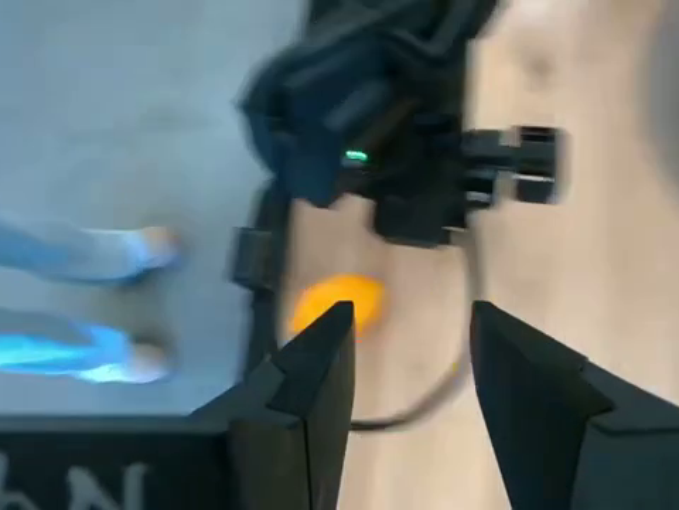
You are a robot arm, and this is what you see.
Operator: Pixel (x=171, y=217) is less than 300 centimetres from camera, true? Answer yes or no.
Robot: yes
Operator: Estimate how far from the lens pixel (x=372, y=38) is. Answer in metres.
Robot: 0.232 metres
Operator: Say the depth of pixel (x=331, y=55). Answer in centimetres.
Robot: 22.8 centimetres
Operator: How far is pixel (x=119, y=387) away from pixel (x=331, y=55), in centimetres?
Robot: 111.7 centimetres
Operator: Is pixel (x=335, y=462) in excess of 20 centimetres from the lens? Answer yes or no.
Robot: no
